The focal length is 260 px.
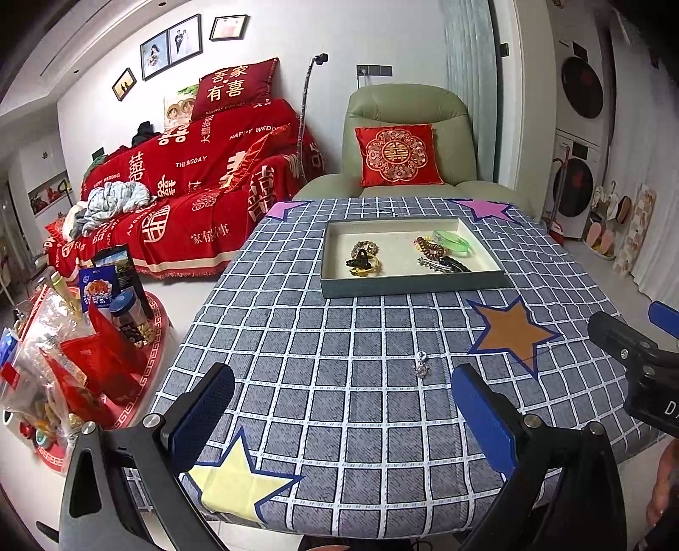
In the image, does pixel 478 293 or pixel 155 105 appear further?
pixel 155 105

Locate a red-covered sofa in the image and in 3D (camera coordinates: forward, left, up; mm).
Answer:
[191, 186], at (1563, 1097, 750)

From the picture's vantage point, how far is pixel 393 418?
0.236 m

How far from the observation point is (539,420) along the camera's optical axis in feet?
0.200

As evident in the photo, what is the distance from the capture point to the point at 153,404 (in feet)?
0.797

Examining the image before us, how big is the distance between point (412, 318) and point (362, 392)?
128 millimetres

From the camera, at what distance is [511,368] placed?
26.1 centimetres

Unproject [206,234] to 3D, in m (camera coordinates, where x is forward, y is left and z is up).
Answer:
(1.215, 0.710, 0.292)

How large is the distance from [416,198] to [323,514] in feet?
2.486

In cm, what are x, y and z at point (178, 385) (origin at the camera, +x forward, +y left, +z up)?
(27.1, 21.0, -12.2)

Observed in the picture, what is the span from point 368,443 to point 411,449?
0.134ft

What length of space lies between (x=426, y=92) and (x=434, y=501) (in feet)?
5.673

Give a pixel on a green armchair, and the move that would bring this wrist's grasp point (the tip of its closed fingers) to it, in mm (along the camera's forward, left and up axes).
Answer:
(409,107), offset (1068, -382, 1078)

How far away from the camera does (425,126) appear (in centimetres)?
117.3

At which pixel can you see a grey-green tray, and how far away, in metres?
[407, 285], 0.372 metres

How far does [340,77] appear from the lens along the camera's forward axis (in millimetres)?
1434

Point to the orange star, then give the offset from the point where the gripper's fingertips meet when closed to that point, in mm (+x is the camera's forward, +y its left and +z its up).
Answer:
(512, 333), offset (172, -233, -25)

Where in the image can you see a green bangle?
(450,242)

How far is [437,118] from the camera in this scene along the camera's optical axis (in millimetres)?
1203

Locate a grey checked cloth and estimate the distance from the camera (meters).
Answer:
(339, 339), 0.326 meters

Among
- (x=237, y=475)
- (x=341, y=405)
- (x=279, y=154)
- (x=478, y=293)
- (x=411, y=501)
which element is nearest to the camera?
(x=411, y=501)

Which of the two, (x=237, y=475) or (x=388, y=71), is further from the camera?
(x=388, y=71)

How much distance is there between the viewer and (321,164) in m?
1.661
